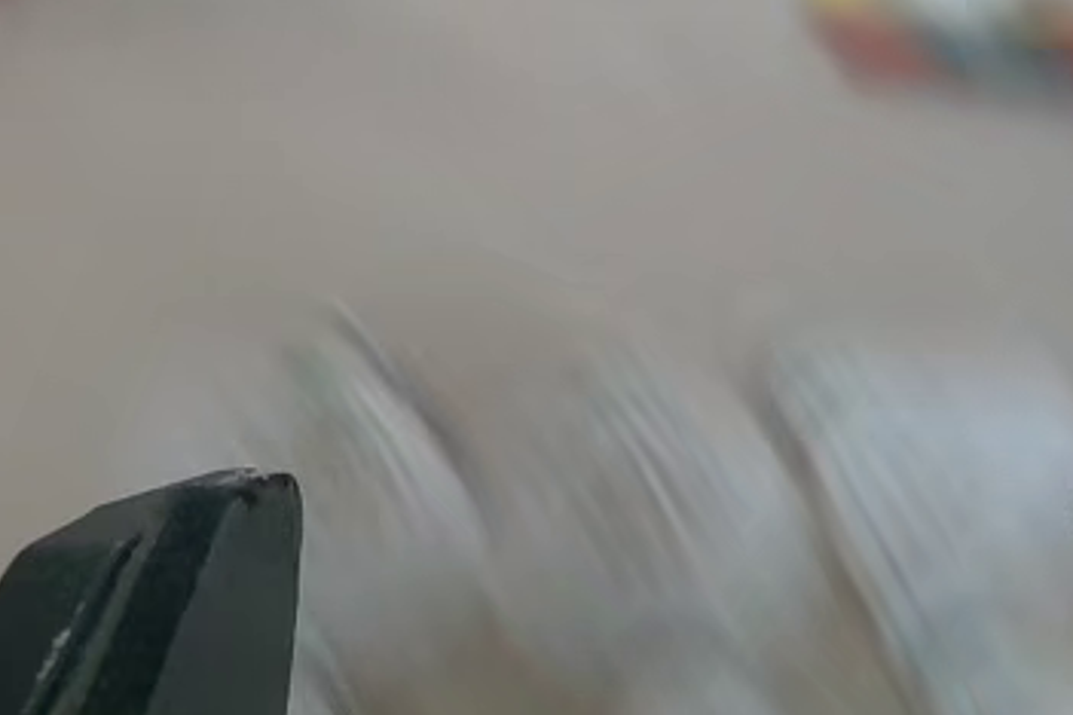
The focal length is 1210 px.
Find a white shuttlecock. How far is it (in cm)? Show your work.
Location: (652, 530)
Endpoints: (495, 529), (795, 492)
Size in the image = sqrt((795 - 495)**2 + (529 - 492)**2) = 302 px
Actual size ~ 6.5 cm
Distance = focal length * actual size / size in the image = 1210 * 6.5 / 302 = 26.0 cm
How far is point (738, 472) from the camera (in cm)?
26.1
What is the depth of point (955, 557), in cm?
25.1
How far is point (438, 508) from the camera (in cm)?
24.4
